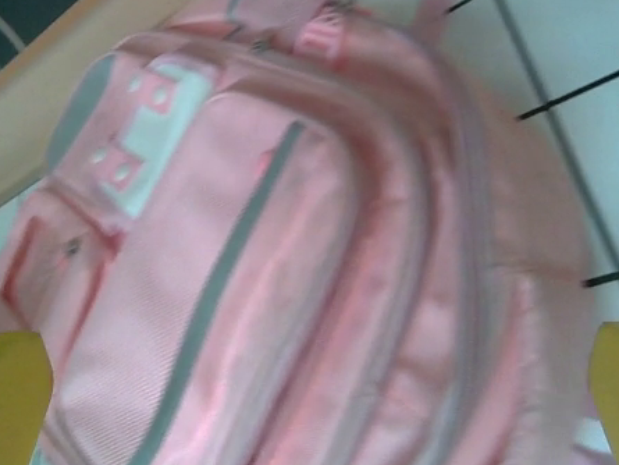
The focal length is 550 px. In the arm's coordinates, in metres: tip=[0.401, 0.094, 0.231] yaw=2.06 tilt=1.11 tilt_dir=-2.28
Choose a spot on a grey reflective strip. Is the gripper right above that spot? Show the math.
Grey reflective strip: pixel (201, 319)
Spot straight below the gripper: (609, 424)
Offset right in the image ~ -0.153 m
Offset up in the image ~ 0.051 m
Image right, in the arm's axes = (cos(yaw), sin(yaw)) = (cos(2.06), sin(2.06)) = (-0.470, 0.883)
Image up, in the arm's axes = (-sin(yaw), cos(yaw)) = (-0.883, -0.470)
Move = offset right * image right + offset up * image up = -0.153 * (-0.470, 0.883) + 0.051 * (-0.883, -0.470) = (0.027, -0.159) m
New position = tip + move = (0.401, 0.094) + (0.027, -0.159) = (0.428, -0.065) m
Length of the move = sqrt(0.027**2 + (-0.159)**2) = 0.161 m
Lined up (within 0.02 m)? 0.161 >= 0.02, so no
